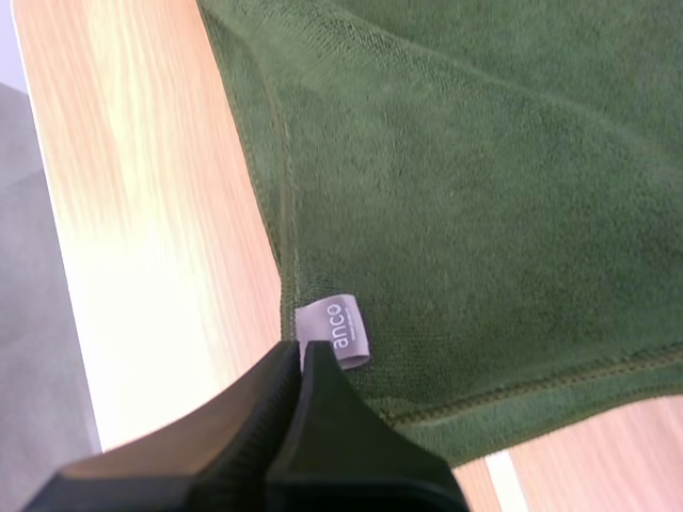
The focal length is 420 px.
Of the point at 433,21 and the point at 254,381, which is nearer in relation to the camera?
the point at 254,381

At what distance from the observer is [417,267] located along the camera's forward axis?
0.214 meters

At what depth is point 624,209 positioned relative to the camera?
7.62 inches

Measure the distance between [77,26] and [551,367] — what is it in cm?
36.7

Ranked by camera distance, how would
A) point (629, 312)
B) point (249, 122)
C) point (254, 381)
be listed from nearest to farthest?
1. point (254, 381)
2. point (629, 312)
3. point (249, 122)

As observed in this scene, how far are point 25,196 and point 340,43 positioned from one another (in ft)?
4.495

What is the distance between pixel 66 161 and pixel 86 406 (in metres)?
1.104

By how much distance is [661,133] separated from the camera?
193 millimetres

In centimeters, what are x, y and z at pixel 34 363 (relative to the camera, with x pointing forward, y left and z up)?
(117.0, 89.5, -31.4)

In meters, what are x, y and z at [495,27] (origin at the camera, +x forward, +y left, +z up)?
(0.215, -0.077, 0.118)

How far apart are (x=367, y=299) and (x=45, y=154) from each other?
0.247 metres

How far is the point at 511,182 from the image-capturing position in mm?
206

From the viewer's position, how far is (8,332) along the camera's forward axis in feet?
3.940

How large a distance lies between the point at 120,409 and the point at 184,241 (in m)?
0.112

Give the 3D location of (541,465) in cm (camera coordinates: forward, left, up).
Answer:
(19.6, -9.2, -10.2)

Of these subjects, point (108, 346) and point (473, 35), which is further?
point (108, 346)

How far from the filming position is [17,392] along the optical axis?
1.177 m

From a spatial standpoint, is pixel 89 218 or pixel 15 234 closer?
pixel 89 218

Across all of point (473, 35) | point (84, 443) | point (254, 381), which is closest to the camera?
point (254, 381)

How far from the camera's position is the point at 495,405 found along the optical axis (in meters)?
0.199

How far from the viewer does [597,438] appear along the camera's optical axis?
0.191m

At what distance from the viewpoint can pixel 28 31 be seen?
0.971 feet

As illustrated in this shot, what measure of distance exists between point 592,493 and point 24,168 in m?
1.538
